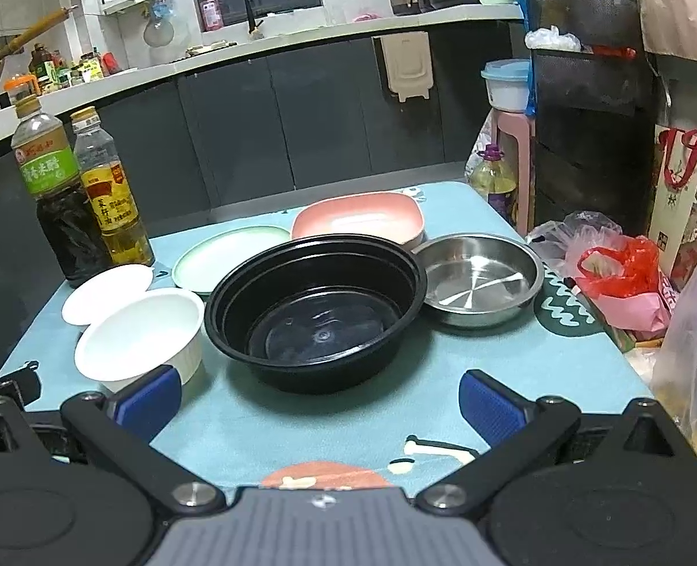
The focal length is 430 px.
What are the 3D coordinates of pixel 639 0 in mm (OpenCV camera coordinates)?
(712, -657, 670)

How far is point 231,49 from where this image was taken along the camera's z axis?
1.493 m

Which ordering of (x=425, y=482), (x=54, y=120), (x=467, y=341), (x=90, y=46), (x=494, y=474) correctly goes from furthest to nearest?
(x=90, y=46)
(x=54, y=120)
(x=467, y=341)
(x=425, y=482)
(x=494, y=474)

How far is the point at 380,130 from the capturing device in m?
1.753

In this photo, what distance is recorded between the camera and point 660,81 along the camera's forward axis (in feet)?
2.588

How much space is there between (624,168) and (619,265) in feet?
0.925

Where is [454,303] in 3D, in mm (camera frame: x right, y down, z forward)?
(91, 17, 357)

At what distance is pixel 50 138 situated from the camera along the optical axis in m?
0.400

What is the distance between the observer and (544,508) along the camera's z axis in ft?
0.168

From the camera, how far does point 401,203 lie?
490 mm

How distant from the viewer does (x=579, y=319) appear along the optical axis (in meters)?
0.311

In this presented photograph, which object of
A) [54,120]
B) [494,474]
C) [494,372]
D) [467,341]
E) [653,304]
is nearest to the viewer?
[494,474]

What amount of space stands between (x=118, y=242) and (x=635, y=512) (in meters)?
0.550

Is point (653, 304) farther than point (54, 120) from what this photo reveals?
Yes

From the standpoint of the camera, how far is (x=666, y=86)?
2.562ft

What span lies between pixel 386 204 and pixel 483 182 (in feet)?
3.053

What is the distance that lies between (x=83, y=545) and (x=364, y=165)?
1.884 m

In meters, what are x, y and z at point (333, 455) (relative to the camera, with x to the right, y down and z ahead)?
(-0.008, 0.107, 0.251)

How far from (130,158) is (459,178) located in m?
1.413

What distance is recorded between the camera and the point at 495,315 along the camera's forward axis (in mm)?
314

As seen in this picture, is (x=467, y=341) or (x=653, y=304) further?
(x=653, y=304)

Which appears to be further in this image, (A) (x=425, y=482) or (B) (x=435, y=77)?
(B) (x=435, y=77)

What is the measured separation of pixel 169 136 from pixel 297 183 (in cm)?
62.6
